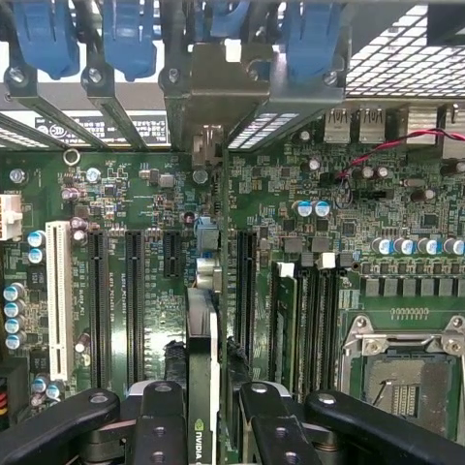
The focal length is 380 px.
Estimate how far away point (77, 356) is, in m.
0.22
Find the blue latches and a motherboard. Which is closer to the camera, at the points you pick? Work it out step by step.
Blue latches: pixel (46, 40), depth: about 8.4 cm
Motherboard: pixel (144, 202), depth: about 21.0 cm
Comparison: 8.4 < 21.0
Closer: blue latches
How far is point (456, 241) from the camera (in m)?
0.21
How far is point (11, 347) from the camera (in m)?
0.21
